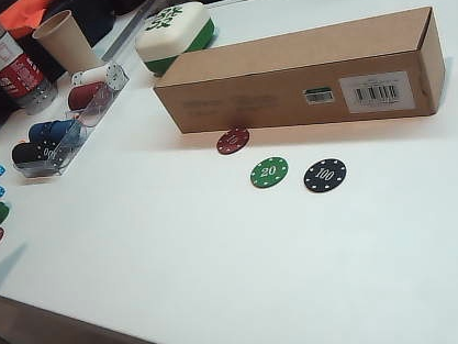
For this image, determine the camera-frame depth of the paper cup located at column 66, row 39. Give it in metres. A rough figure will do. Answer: 0.81 m
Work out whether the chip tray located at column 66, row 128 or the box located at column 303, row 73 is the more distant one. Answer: The chip tray
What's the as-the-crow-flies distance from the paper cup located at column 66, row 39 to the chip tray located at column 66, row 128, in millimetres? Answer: 223 mm
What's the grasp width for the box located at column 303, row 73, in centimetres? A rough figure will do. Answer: 9 cm
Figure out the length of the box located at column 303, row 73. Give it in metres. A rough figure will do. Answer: 0.29 m
